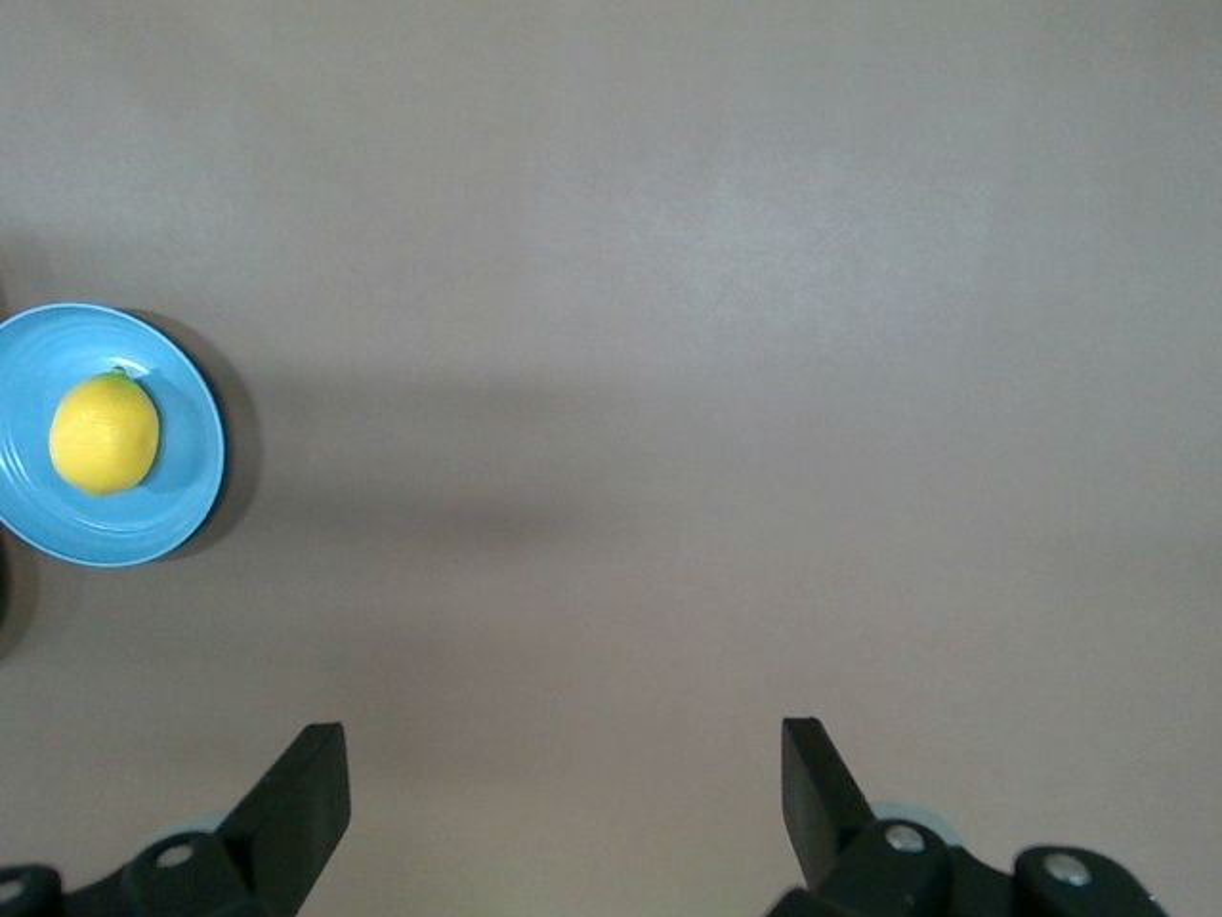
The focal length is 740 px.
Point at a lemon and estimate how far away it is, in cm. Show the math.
Position in the image: (104, 436)
Edges: (63, 478), (146, 396)
Size in pixels = √((146 − 63)² + (478 − 396)²) = 117 px
Physical size ≈ 8.0 cm
Distance = focal length × physical size ÷ size in pixels = 740 × 8.0 ÷ 117 = 50.6 cm
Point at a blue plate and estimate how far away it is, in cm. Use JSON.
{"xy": [184, 480], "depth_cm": 56.8}
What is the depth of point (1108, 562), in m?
0.563
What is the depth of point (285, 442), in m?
0.568
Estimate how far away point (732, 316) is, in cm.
53.7
